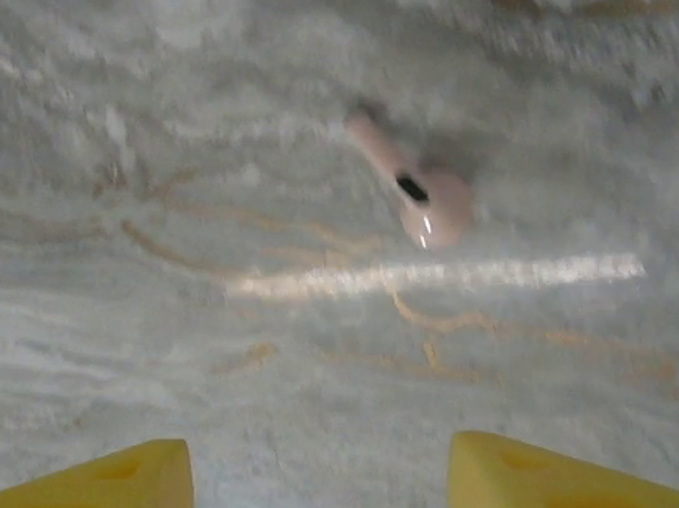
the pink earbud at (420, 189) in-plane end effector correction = 2.0 cm right, 2.8 cm up
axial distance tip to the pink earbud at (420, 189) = 4.3 cm
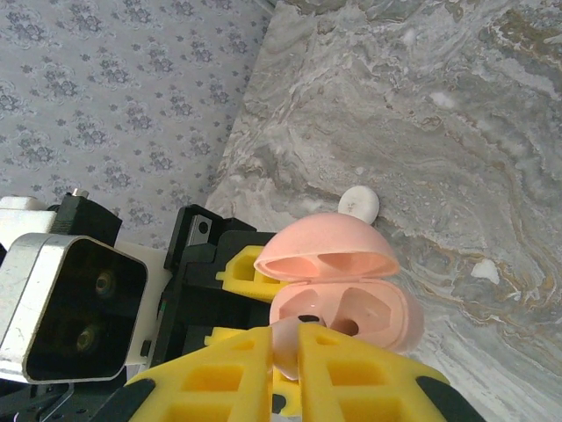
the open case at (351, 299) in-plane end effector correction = 2.0 cm right, 0.3 cm up
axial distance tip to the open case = 1.4 cm
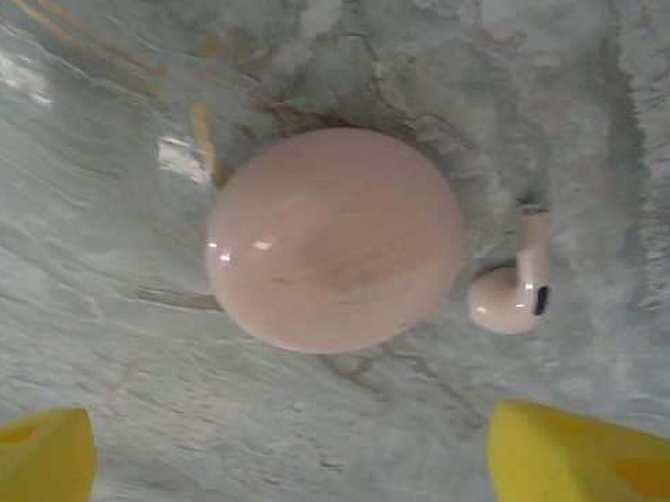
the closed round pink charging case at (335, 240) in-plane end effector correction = 0.8 cm right, 3.0 cm up
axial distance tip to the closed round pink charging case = 1.4 cm
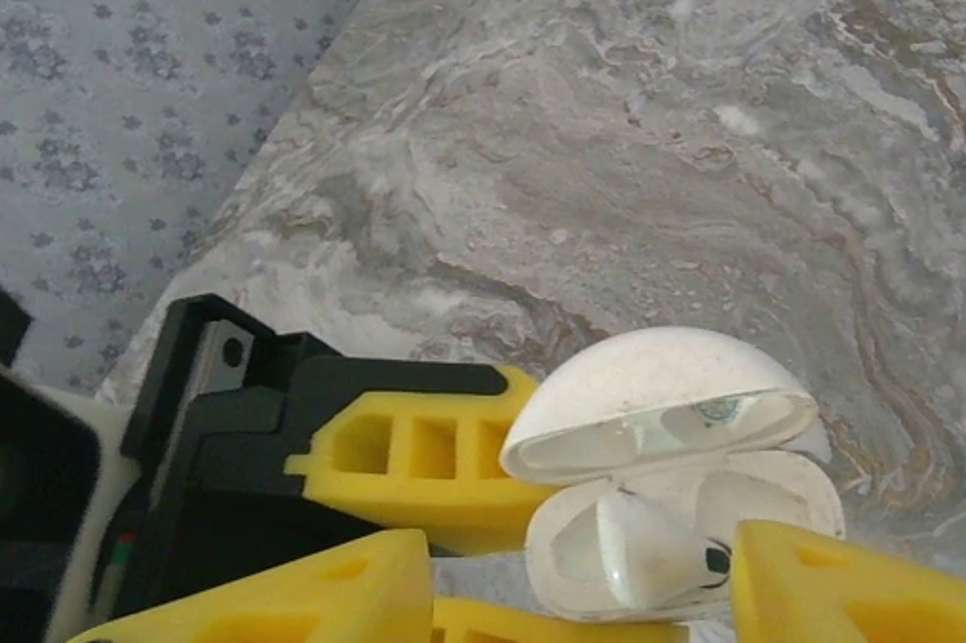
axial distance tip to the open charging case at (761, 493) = 1.6 cm
